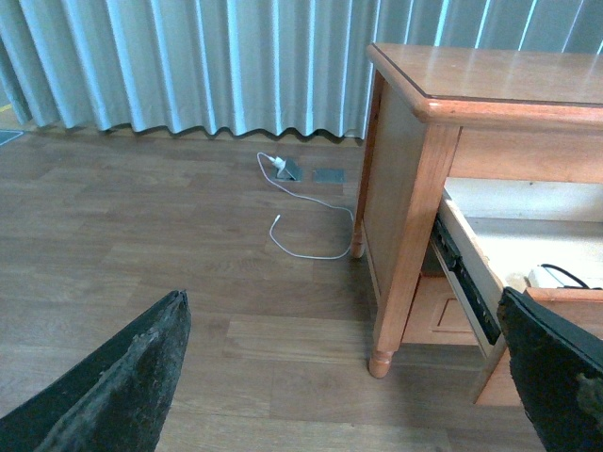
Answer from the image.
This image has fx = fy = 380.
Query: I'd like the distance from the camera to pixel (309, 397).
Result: Pixel (309, 397) sits about 26.2 in away.
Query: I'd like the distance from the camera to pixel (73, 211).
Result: Pixel (73, 211) sits about 45.9 in away.
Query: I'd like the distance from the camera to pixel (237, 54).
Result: Pixel (237, 54) sits about 60.7 in away.
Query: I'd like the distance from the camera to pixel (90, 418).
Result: Pixel (90, 418) sits about 2.5 in away.
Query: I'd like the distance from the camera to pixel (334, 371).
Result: Pixel (334, 371) sits about 28.0 in away.
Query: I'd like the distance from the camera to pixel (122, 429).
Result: Pixel (122, 429) sits about 2.9 in away.
